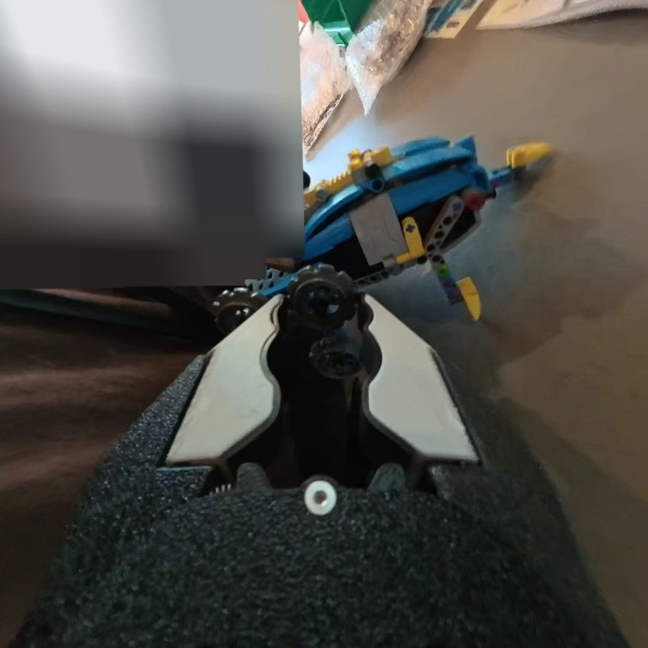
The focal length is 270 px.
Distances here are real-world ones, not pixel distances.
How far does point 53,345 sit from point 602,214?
0.29 m

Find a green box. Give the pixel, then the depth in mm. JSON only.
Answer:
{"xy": [328, 14], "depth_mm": 497}

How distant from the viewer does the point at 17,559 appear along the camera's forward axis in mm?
123

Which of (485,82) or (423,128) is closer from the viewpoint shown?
(485,82)

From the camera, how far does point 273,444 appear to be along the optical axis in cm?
7.4

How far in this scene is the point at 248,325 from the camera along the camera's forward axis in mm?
108

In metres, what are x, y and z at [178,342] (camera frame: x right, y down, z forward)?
(-0.120, 0.015, 0.224)

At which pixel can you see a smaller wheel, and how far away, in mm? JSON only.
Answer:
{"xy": [336, 361], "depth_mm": 183}

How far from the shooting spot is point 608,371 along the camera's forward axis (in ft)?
0.42

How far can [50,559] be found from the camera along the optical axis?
12.8cm

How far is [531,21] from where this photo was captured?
21.5cm

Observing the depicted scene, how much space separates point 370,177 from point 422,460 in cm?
13.8

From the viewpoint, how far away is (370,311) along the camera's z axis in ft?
0.38

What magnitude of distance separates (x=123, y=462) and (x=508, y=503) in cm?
8.3

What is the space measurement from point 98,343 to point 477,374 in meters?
0.22

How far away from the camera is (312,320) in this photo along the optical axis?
148 mm

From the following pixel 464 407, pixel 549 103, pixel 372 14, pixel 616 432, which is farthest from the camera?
pixel 372 14

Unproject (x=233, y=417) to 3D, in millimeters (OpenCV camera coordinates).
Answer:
(-24, 25, 71)

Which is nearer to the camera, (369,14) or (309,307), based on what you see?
(309,307)
